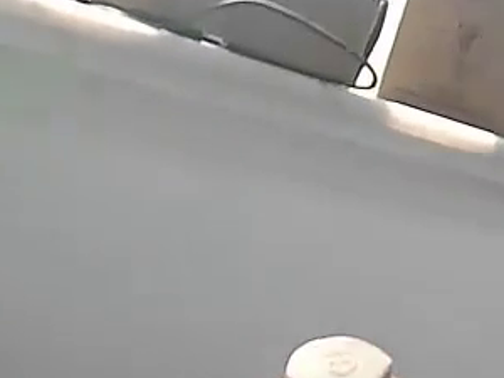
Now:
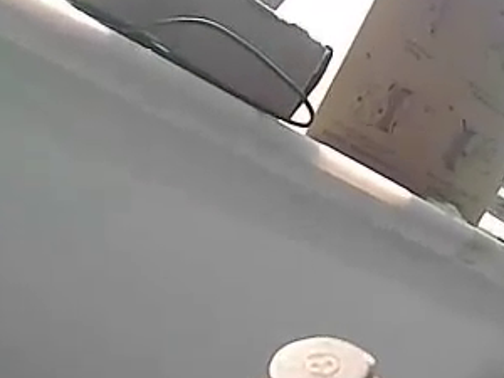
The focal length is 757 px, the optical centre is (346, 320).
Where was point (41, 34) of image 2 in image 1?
[91, 49]
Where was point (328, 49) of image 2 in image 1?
[382, 1]
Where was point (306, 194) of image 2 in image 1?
[385, 159]
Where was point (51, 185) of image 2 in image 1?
[130, 198]
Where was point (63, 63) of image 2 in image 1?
[118, 73]
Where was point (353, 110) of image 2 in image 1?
[422, 60]
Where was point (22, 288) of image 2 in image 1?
[122, 303]
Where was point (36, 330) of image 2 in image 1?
[142, 341]
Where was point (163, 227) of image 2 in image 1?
[246, 220]
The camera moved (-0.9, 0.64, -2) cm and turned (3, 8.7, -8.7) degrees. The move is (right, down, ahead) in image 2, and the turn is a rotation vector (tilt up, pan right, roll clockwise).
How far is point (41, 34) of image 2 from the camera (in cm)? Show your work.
Same point in image 1: (91, 49)
Lens distortion: small
Corrected for the turn = (91, 49) rotated by (-3, -8.7, 8.7) degrees = (6, 32)
Shift in x = 6 - 41 = -35 px
Pixels from centre = 6 - 346 = -340 px
Depth = (focal length × move right - pixels from centre × move ahead) / shift = (757 × (-0.9) - (-340) × (-2)) / (-35) = (-681.3 - 680) / (-35) = -1361.3 / (-35) = 38.9 cm
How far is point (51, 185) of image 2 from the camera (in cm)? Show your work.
Same point in image 1: (130, 198)
Lens distortion: small
Corrected for the turn = (130, 198) rotated by (-3, -8.7, 8.7) degrees = (21, 191)
Shift in x = 21 - 51 = -30 px
Pixels from centre = 21 - 346 = -325 px
Depth = (focal length × move right - pixels from centre × move ahead) / shift = (757 × (-0.9) - (-325) × (-2)) / (-30) = (-681.3 - 650) / (-30) = -1331.3 / (-30) = 44.4 cm
